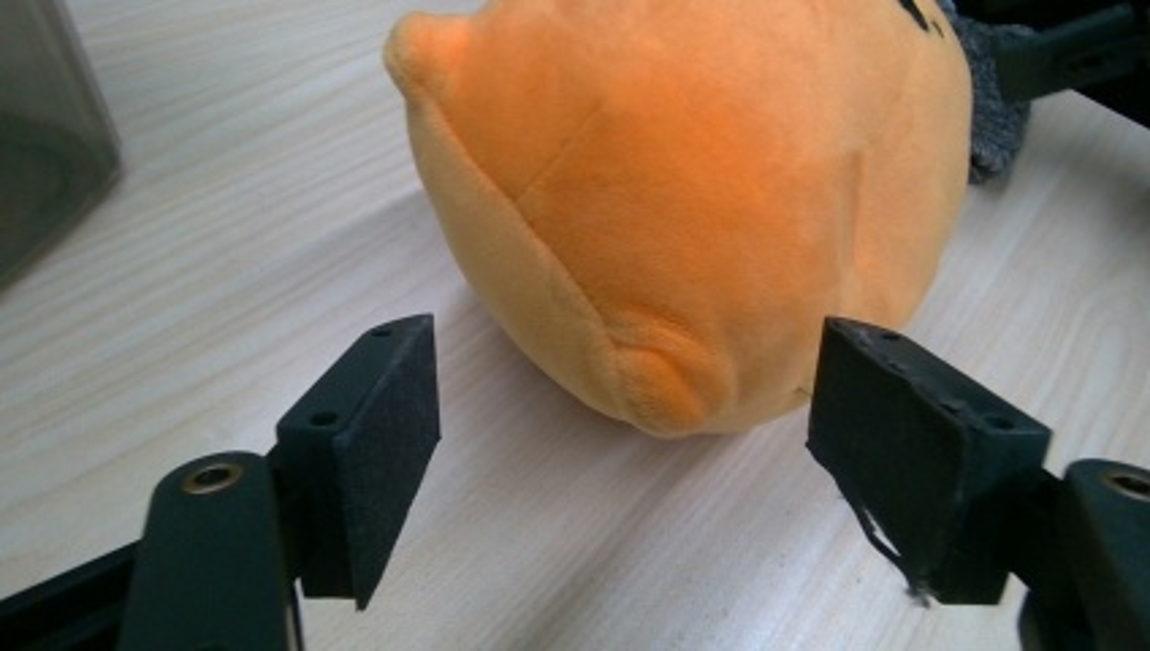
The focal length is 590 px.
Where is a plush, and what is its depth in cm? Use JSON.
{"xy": [692, 155], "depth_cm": 11.2}
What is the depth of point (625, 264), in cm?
11.5
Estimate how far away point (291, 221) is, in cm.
19.9
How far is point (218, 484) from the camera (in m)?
0.064
